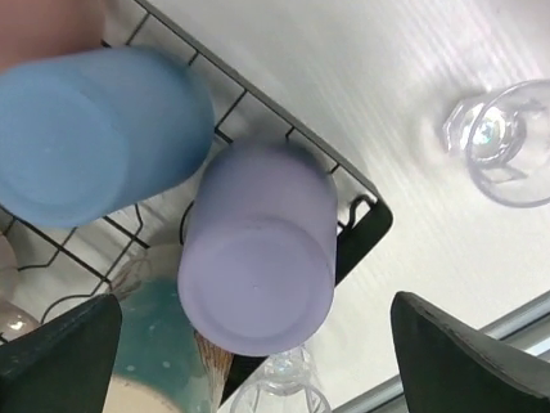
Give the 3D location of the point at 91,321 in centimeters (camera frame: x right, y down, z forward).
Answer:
(-4.6, 2.9, 12.3)

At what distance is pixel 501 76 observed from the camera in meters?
0.320

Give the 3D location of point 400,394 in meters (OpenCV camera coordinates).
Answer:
(0.096, 0.144, 0.381)

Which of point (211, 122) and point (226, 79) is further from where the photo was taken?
point (226, 79)

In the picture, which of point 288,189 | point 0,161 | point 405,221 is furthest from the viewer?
point 405,221

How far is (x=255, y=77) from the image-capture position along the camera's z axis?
32.3 cm

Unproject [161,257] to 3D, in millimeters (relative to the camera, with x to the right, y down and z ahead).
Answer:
(-71, 32, 310)

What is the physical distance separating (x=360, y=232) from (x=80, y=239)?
0.187 metres

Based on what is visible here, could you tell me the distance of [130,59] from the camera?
227mm

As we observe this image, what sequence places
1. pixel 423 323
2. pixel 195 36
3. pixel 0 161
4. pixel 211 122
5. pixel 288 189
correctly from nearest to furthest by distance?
pixel 423 323, pixel 0 161, pixel 288 189, pixel 211 122, pixel 195 36

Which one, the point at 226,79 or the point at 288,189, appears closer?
the point at 288,189

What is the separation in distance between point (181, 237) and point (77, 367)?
0.720 ft

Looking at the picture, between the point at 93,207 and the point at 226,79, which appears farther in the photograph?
the point at 226,79

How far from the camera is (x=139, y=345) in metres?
0.213

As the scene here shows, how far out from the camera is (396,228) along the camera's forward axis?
13.60 inches

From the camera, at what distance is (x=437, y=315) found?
0.398 feet

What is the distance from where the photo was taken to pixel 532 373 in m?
0.086

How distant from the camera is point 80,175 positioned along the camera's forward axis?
181mm

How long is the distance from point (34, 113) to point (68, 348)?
102 mm

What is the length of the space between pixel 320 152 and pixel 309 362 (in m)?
0.148

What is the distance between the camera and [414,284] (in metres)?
0.356

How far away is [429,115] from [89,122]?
0.732 feet

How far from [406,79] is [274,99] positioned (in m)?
0.083
